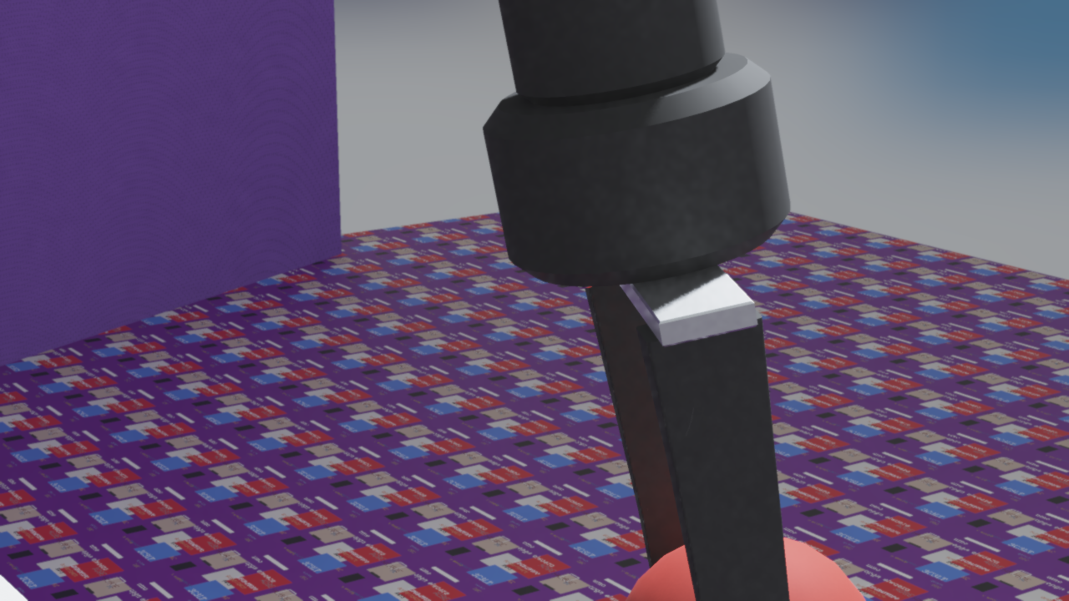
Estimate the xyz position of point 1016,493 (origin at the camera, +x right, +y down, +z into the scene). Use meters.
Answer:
(0.948, 0.380, 3.761)

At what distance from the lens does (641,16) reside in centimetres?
44.0

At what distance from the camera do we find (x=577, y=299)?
5.284 metres

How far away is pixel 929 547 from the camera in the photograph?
3.485 m

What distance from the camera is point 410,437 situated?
4.115 metres

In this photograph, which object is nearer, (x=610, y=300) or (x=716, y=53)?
(x=716, y=53)

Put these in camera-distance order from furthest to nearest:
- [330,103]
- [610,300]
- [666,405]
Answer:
1. [330,103]
2. [610,300]
3. [666,405]

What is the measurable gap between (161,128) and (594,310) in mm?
4669

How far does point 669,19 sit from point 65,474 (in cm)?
361.5

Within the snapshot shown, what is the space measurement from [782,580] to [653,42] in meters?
0.130

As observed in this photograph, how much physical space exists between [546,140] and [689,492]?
0.088 metres

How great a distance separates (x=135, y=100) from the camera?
4.967 meters

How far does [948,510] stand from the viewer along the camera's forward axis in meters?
3.672

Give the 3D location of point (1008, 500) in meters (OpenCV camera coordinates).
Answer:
(0.922, 0.389, 3.724)

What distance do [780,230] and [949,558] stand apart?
2787 millimetres

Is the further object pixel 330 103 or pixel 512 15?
pixel 330 103

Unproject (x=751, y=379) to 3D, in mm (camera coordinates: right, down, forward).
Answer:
(49, 18, 433)

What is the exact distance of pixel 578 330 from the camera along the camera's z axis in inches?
195.59

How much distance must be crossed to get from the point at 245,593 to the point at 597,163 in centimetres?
294.9

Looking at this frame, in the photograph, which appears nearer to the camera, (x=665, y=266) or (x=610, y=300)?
(x=665, y=266)

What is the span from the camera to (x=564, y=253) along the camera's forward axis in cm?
45.1

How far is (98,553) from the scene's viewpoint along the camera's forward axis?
347.6cm

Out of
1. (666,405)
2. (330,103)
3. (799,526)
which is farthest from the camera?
(330,103)
